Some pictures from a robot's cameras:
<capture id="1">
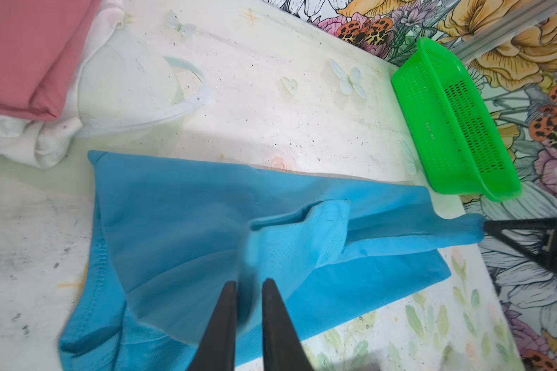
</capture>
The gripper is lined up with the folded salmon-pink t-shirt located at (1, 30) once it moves 0.191 m to the left and 0.090 m up.
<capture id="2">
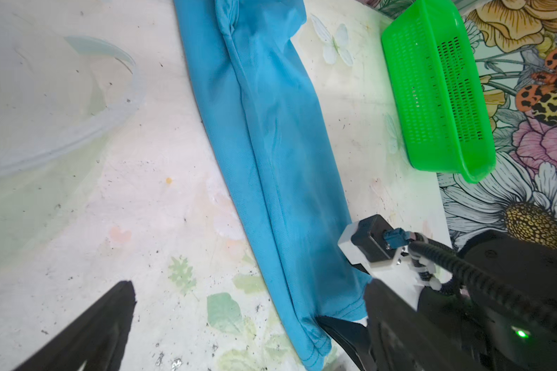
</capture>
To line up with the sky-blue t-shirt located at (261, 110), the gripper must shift right.
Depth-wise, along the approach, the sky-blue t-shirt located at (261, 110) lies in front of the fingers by 0.221 m.
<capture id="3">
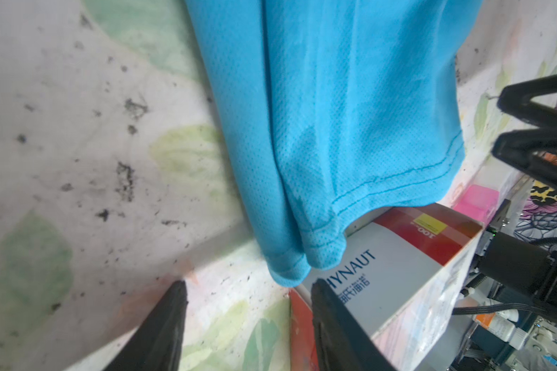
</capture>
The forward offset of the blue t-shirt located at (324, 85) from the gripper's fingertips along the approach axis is 0.035 m.
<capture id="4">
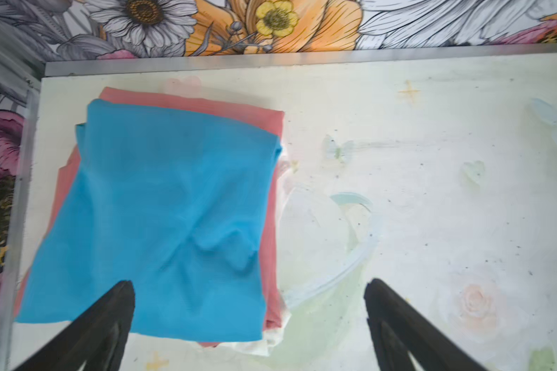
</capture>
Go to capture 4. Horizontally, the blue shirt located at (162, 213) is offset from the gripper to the left.
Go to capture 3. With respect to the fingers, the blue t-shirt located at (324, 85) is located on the right.
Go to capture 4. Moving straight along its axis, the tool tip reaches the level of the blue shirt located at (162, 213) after 0.098 m.
